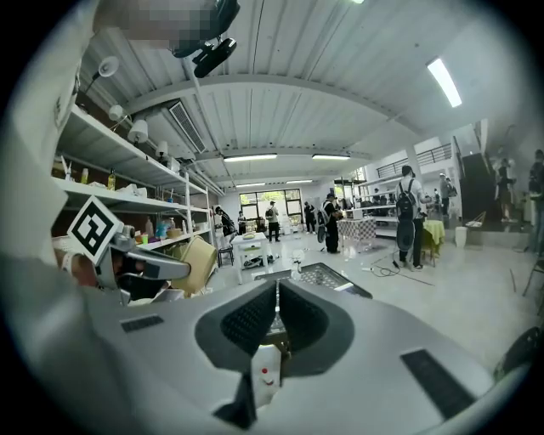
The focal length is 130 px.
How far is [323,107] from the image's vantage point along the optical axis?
1783mm

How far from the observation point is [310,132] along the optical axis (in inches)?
100.47

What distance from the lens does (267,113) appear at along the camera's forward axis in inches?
74.47

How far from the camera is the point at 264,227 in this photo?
504.3 centimetres

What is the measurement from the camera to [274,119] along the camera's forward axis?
206.6cm

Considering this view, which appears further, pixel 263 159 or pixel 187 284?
pixel 263 159

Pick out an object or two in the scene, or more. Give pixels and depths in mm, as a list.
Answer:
- table (320, 273): 931 mm
- container (197, 262): 194 mm

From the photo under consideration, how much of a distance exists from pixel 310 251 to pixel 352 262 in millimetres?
1265

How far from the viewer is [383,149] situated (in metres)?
3.166

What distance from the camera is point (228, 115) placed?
5.851 feet

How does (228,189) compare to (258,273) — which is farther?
(228,189)

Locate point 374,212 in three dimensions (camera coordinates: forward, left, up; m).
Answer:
(4.142, -3.708, 0.115)

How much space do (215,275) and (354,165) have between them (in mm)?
5962

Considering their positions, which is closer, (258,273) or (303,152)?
(258,273)

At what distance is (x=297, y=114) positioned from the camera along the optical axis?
196.8 cm

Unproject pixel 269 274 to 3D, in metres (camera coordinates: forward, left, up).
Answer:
(1.023, 0.050, -0.497)

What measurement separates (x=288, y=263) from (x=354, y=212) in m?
2.095

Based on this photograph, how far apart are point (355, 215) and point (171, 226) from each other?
3756 millimetres
